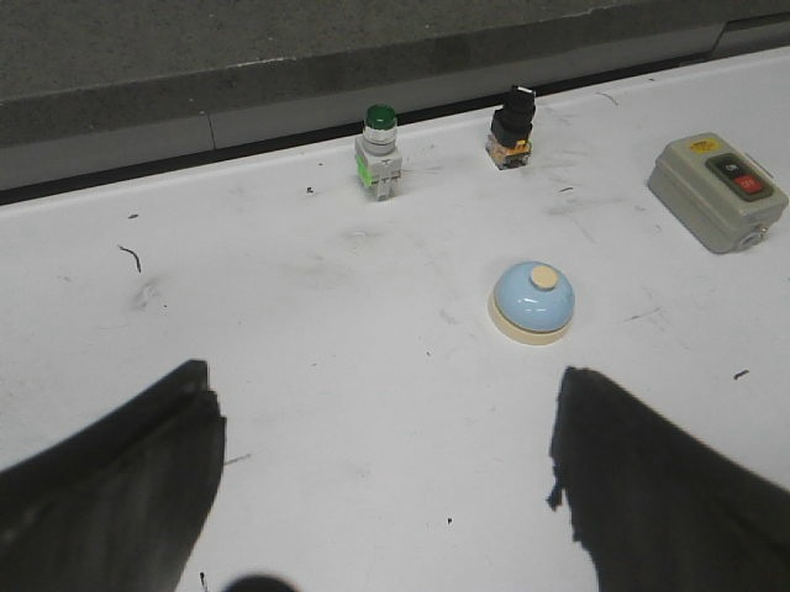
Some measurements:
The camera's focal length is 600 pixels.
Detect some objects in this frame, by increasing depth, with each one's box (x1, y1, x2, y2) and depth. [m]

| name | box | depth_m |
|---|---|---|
| blue round button | [493, 261, 575, 333] | 0.433 |
| gray switch box | [648, 133, 788, 253] | 0.494 |

